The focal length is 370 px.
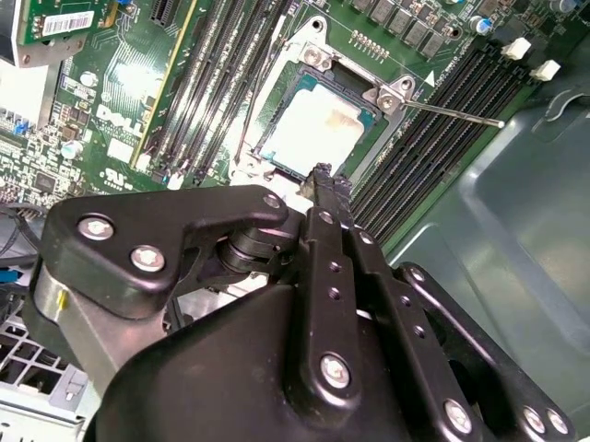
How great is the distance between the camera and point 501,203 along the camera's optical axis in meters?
0.188

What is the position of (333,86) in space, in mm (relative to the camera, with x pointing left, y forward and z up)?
(-21, 191, 70)

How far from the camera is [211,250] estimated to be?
10.5 cm

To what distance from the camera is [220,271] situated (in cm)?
10.7

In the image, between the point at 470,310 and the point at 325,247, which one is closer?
the point at 325,247

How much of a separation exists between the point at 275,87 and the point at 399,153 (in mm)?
79

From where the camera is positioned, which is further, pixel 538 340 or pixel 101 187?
pixel 101 187

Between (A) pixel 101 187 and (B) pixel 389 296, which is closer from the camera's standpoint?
(B) pixel 389 296

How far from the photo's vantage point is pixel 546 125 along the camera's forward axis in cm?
18.5

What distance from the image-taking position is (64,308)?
0.071m

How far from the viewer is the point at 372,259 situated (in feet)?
0.373

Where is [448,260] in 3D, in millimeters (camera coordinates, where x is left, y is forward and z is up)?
(-87, 204, -23)

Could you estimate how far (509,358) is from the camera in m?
0.097

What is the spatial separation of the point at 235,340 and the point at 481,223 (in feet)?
0.558

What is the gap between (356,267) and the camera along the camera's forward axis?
0.110 meters

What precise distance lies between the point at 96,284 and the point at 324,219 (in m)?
0.073

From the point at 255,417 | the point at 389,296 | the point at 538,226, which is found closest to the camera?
the point at 255,417

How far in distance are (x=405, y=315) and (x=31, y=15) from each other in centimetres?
14.8

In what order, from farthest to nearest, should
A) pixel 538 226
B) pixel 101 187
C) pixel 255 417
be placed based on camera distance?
pixel 101 187 → pixel 538 226 → pixel 255 417

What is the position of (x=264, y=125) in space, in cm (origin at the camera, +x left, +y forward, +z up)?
(1.6, 20.4, 5.2)

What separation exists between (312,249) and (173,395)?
5.3 centimetres

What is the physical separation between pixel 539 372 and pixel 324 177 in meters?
0.111

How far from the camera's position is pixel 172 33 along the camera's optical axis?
18.3cm
